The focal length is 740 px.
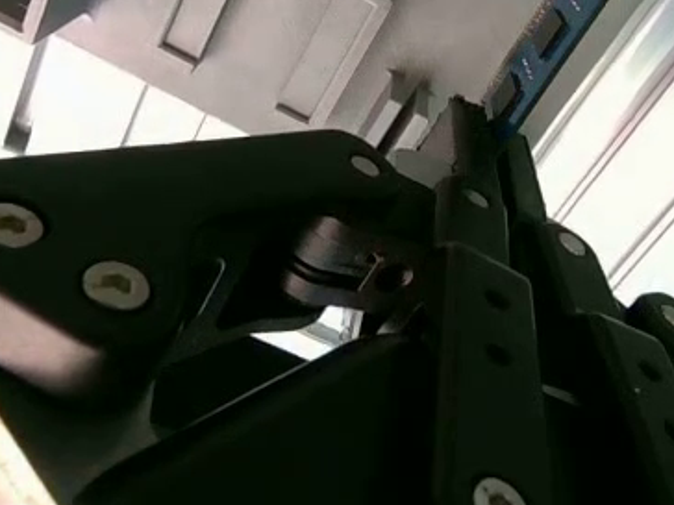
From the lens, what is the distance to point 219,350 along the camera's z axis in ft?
0.342

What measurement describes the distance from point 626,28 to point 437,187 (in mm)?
155

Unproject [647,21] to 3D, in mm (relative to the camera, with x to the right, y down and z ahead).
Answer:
(107, -80, 238)

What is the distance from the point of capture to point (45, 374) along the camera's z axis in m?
0.075

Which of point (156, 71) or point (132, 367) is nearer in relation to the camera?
point (132, 367)

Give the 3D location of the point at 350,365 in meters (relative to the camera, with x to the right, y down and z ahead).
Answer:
(0.002, 0.013, 0.085)

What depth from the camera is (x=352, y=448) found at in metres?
0.075

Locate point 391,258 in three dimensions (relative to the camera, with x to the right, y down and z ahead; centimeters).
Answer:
(0.8, 0.1, 11.2)

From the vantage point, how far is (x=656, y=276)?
0.296 m

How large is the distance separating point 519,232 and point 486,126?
0.036 metres

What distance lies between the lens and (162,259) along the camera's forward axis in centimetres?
8.5

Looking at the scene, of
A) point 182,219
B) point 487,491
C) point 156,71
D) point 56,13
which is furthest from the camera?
point 156,71

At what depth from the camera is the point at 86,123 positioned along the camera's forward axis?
289mm

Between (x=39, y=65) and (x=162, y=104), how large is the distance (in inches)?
1.79

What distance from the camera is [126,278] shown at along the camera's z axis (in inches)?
3.16

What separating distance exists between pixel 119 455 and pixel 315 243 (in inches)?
1.80

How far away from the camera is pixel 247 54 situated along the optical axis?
25.7cm

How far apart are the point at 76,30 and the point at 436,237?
0.198 m

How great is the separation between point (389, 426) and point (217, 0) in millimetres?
194

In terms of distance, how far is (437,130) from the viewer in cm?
16.0

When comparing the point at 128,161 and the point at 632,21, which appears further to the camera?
the point at 632,21

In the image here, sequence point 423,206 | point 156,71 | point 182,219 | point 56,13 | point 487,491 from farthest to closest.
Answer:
point 156,71, point 56,13, point 423,206, point 182,219, point 487,491
